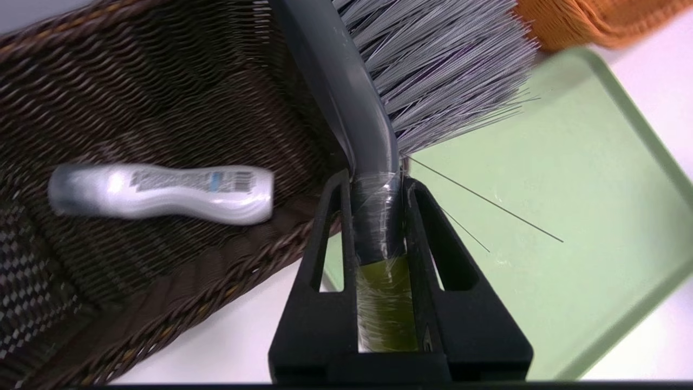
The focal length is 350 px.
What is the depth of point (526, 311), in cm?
33.4
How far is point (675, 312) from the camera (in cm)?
35.8
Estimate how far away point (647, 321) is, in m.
0.35
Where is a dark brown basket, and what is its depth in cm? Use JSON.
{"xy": [148, 82], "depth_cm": 27.5}
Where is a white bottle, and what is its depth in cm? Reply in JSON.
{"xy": [131, 191], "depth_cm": 24.8}
